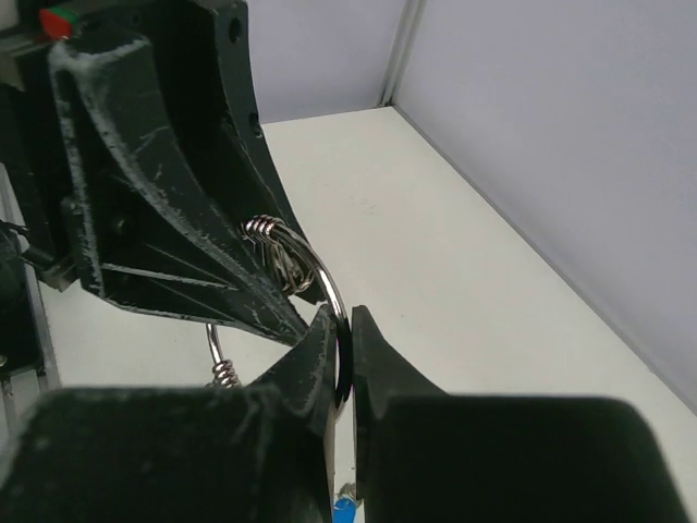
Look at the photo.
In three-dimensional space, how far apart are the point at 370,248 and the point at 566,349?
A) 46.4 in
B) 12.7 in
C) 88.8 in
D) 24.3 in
B) 12.7 in
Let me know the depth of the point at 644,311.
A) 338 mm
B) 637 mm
B) 637 mm
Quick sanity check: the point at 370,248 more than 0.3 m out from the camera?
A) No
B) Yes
B) Yes
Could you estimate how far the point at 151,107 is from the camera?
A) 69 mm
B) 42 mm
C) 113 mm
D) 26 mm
C) 113 mm
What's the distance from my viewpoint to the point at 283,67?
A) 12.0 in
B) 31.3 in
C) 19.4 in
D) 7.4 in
B) 31.3 in
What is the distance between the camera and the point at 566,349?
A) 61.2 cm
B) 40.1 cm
A) 61.2 cm
